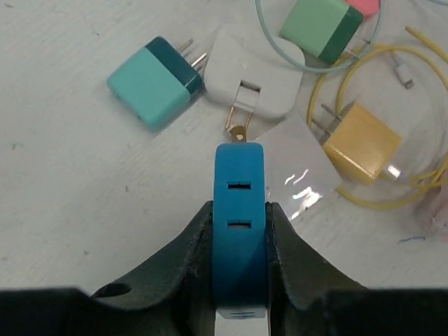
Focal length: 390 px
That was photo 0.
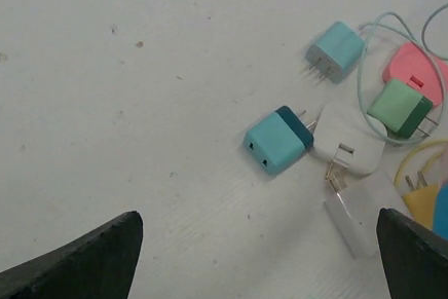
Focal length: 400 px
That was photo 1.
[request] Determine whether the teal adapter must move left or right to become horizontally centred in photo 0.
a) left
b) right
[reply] b
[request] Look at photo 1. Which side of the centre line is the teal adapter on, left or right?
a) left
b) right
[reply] b
